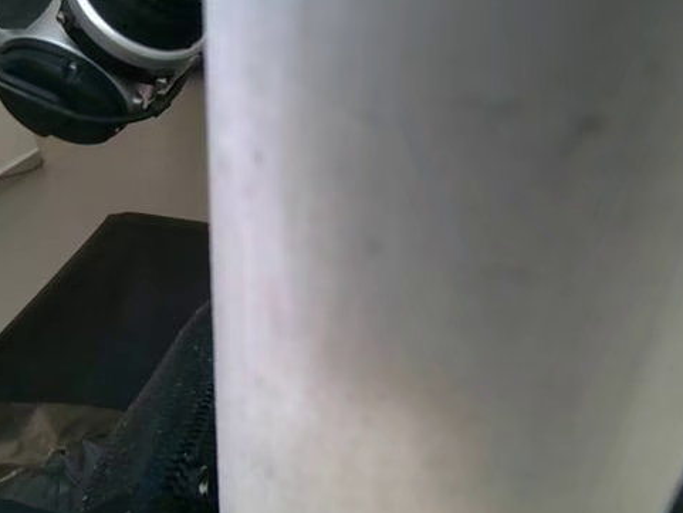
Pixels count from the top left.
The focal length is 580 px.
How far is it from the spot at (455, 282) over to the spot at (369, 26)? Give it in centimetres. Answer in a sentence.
The straight-line distance between the spot at (455, 282) and the spot at (369, 26) is 2 centimeters.
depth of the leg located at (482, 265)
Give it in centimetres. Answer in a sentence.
The distance between the lens and the leg located at (482, 265) is 5 centimeters.
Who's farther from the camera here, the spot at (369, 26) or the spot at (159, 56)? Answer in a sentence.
Comparing the spot at (369, 26) with the spot at (159, 56), the object at greater depth is the spot at (159, 56).
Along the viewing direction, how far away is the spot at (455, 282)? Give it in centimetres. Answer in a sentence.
In this image, the depth of the spot at (455, 282) is roughly 5 centimeters.
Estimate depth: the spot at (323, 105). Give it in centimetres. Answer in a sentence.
From where the picture was taken, the spot at (323, 105) is about 5 centimeters away.
